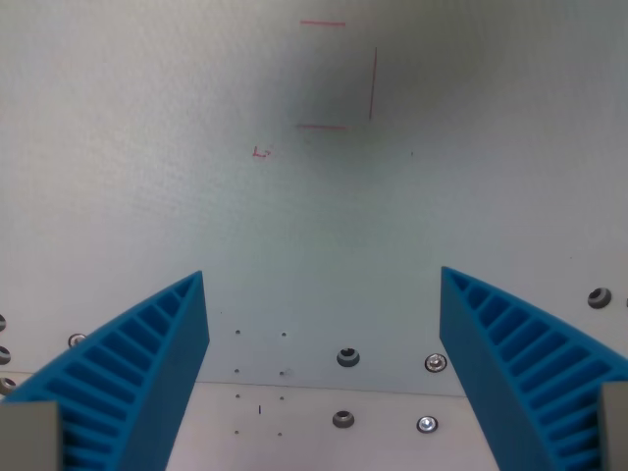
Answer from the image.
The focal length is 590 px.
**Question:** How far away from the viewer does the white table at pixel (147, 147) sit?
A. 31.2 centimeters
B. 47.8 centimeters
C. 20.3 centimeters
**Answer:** A. 31.2 centimeters

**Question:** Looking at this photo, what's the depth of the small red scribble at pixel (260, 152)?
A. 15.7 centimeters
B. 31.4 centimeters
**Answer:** B. 31.4 centimeters

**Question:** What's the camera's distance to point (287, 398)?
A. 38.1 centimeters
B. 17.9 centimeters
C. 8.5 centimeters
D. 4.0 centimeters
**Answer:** A. 38.1 centimeters

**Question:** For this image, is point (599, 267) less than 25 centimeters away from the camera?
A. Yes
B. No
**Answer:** B. No

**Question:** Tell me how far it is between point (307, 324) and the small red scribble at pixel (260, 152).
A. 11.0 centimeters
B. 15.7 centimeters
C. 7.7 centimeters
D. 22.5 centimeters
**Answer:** A. 11.0 centimeters

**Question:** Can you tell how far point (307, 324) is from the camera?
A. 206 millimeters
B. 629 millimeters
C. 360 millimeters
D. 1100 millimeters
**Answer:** C. 360 millimeters

